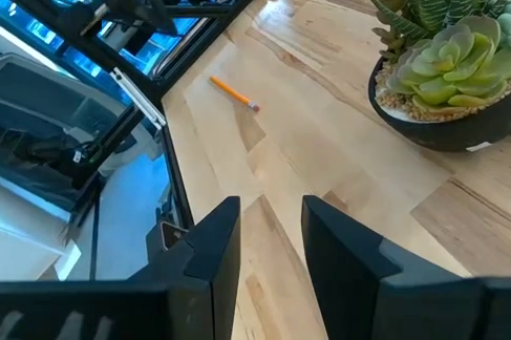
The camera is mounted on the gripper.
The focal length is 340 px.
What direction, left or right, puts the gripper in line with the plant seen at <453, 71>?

right

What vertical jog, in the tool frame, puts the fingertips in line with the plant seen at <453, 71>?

0.032 m up

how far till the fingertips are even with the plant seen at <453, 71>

approximately 0.095 m

